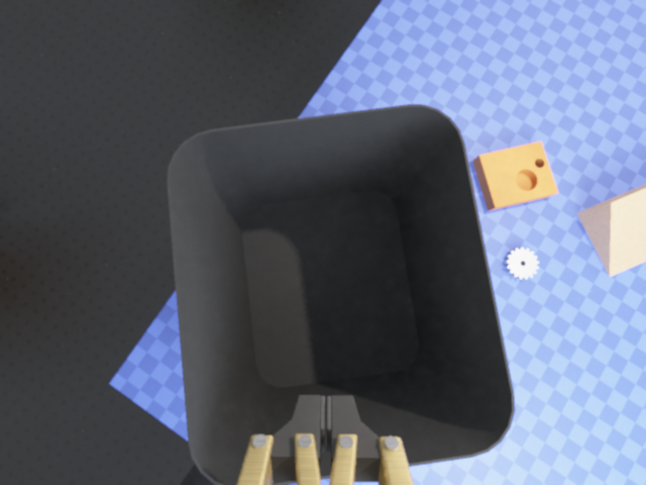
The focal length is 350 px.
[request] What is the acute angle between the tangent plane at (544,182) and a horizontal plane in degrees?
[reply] 0
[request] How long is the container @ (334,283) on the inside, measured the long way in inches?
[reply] 8.8
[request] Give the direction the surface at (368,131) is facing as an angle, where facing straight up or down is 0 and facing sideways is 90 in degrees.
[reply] 90
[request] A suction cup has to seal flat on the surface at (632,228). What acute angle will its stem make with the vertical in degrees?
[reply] 31
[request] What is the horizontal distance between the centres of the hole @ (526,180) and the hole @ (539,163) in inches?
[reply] 1.1
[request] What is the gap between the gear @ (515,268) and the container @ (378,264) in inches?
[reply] 4.7
